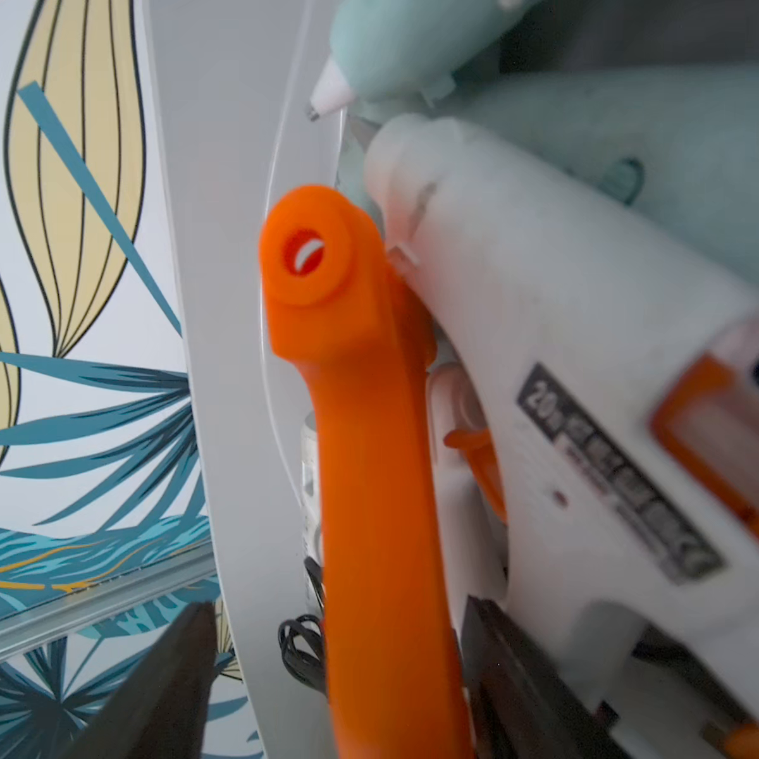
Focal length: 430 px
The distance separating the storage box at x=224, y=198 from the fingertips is 7.2in.
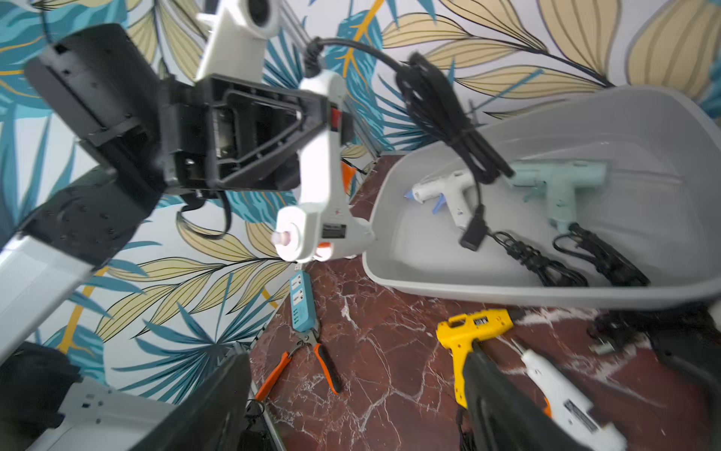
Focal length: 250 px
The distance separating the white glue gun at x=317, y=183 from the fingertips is 3.8in.
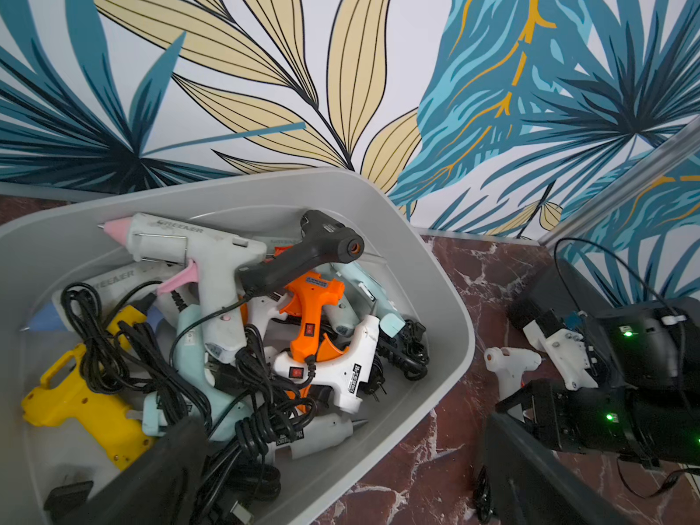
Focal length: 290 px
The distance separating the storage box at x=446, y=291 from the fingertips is 13.7in.
